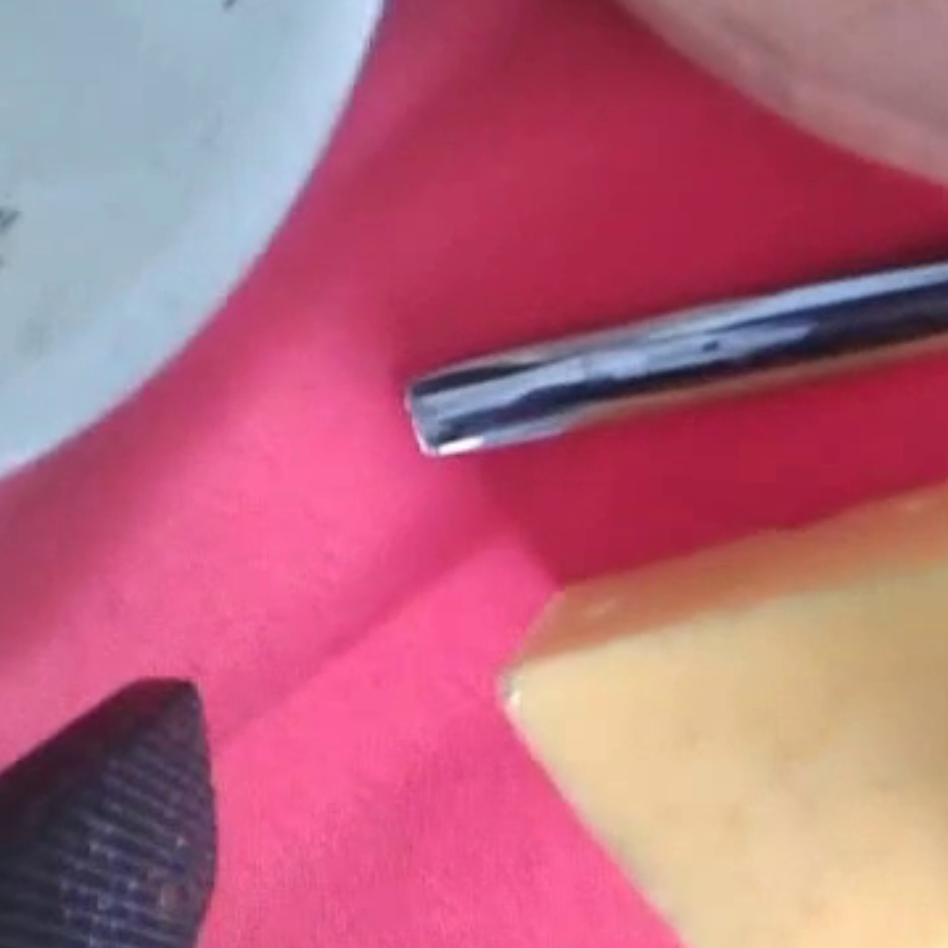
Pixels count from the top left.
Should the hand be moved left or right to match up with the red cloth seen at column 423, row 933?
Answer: left
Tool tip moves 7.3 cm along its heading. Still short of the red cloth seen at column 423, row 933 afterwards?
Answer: no
